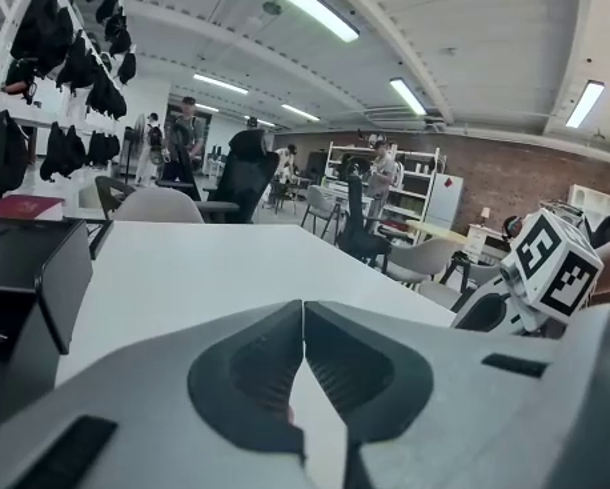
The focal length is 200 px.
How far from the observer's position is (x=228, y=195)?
1161 millimetres

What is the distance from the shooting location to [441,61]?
66.24 inches

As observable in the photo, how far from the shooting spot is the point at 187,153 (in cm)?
118.3

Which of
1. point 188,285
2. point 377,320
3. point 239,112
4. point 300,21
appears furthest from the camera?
point 239,112

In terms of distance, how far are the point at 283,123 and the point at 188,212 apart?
4.826 meters

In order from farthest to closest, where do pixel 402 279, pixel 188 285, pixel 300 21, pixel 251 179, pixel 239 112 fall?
pixel 239 112
pixel 300 21
pixel 402 279
pixel 251 179
pixel 188 285

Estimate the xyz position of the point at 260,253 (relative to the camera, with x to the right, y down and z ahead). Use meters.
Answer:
(-0.092, 0.021, 0.414)

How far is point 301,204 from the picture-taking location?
470.5 cm

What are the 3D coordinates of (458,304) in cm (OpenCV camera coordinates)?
(68.8, 29.7, 79.4)

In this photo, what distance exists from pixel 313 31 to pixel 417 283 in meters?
3.084

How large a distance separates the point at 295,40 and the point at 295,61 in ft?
2.113

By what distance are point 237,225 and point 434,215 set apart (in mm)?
3941

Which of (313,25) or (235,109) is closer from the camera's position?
(313,25)

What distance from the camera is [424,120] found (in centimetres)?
337.5

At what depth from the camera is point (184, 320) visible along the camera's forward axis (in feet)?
0.672

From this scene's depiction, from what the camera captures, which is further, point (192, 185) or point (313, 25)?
point (313, 25)

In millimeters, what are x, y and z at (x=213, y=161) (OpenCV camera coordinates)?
(-2025, -1766, 3910)

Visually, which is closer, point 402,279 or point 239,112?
point 402,279

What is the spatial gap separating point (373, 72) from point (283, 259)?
3.633 meters

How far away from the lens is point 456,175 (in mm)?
3338

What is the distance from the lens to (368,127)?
427.3cm

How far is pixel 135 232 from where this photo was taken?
33.9 centimetres

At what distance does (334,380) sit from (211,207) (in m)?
0.814
